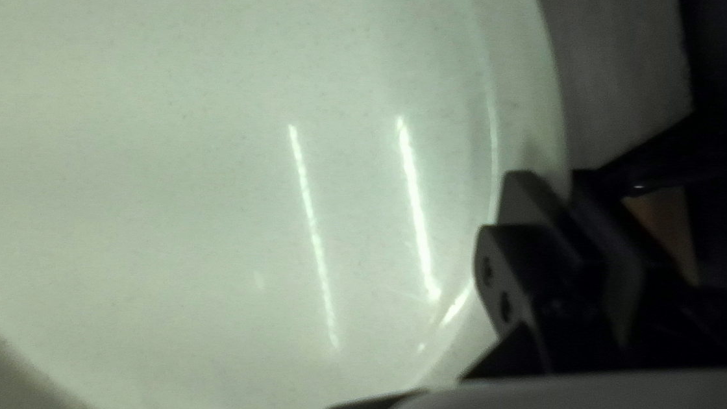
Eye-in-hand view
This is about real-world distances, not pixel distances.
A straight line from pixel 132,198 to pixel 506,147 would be 11.0 centimetres long.
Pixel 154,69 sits 19.0 centimetres from the camera.
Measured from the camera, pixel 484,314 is 18.7 centimetres away.
